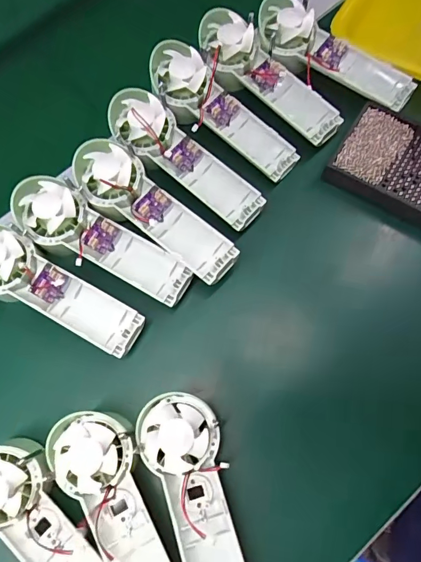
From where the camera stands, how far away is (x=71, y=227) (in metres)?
0.380

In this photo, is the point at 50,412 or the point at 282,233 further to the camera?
the point at 50,412

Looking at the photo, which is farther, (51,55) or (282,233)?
(51,55)

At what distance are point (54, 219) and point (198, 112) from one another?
0.594 feet

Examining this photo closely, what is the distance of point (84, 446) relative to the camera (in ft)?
0.995

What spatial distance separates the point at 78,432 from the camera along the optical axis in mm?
308

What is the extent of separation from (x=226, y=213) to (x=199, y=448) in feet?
0.696

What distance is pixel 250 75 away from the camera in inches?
16.24

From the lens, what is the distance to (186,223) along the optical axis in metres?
0.368

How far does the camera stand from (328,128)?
402 millimetres

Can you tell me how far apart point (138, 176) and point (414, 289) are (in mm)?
315

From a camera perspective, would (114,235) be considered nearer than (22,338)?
Yes

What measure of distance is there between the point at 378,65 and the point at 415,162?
10.4cm

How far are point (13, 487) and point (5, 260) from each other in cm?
18.2

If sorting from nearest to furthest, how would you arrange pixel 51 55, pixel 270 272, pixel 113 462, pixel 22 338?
1. pixel 113 462
2. pixel 270 272
3. pixel 22 338
4. pixel 51 55

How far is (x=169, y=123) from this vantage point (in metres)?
0.404

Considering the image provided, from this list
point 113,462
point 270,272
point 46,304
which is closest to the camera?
point 113,462

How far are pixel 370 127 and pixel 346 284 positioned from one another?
16.3cm

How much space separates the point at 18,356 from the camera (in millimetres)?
500

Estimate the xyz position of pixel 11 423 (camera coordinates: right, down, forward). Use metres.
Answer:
(-0.236, 0.169, 0.476)

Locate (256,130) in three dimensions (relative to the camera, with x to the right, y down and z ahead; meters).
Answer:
(0.046, -0.152, 0.410)

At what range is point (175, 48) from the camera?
0.402 meters

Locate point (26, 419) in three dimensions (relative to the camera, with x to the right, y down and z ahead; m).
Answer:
(-0.224, 0.169, 0.488)
